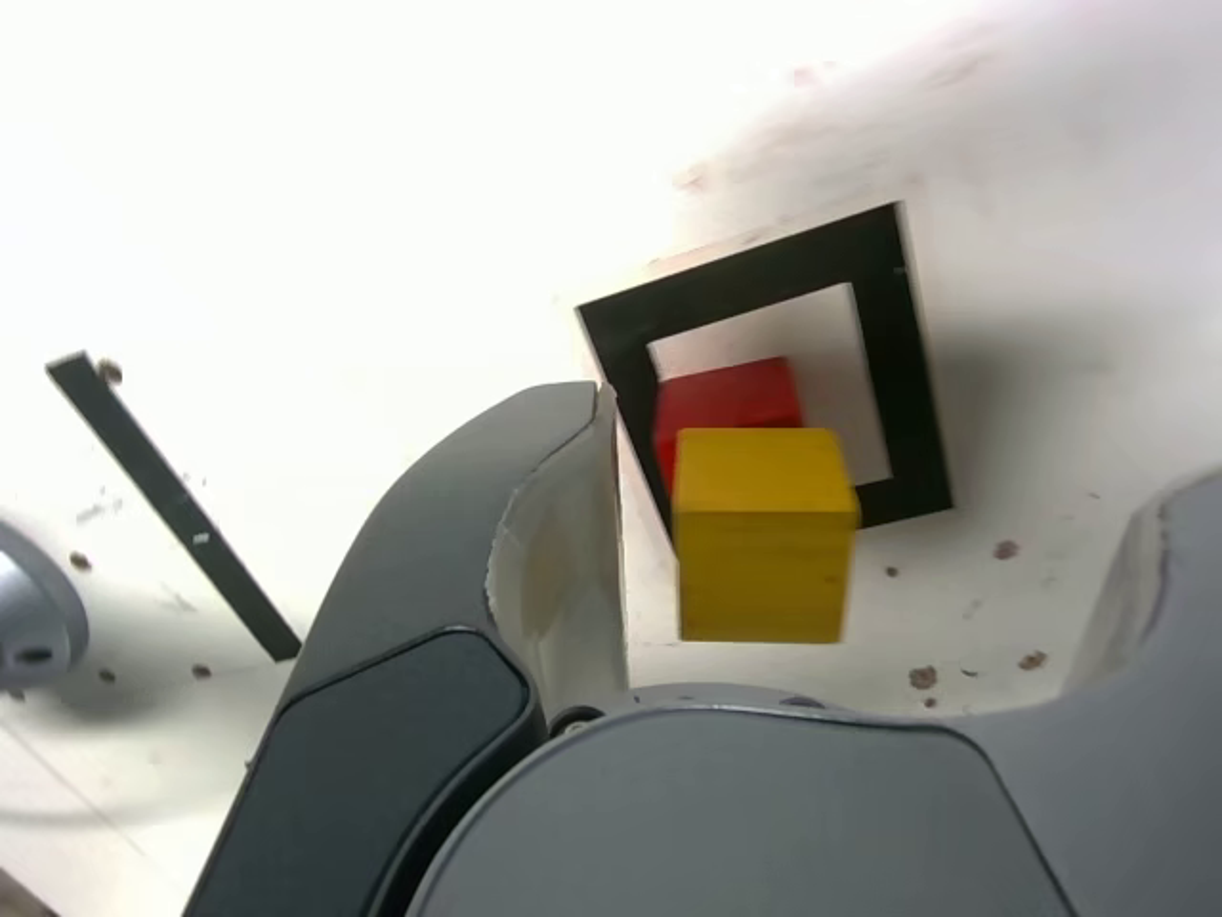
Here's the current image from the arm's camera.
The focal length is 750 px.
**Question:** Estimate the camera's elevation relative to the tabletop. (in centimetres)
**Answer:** 22.1

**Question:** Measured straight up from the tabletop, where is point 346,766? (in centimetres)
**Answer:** 18.2

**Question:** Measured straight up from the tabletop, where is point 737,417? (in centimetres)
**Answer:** 3.5

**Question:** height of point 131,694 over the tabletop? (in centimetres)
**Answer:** 0.0

